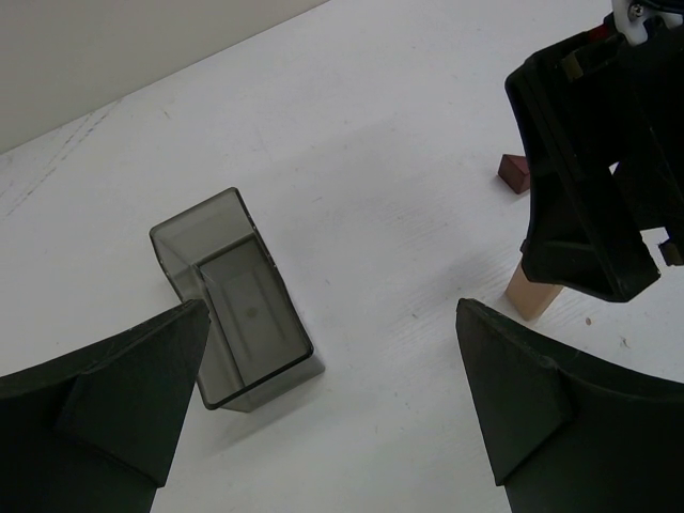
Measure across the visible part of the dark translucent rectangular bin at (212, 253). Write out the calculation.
Actual span ≈ 16.4 cm
Edge pixels: (182, 213), (271, 399)
Apparent span = √((271 - 182)² + (399 - 213)²) = 206 px
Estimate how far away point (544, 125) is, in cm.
15.6
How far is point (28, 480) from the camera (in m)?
0.069
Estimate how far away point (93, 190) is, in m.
0.453
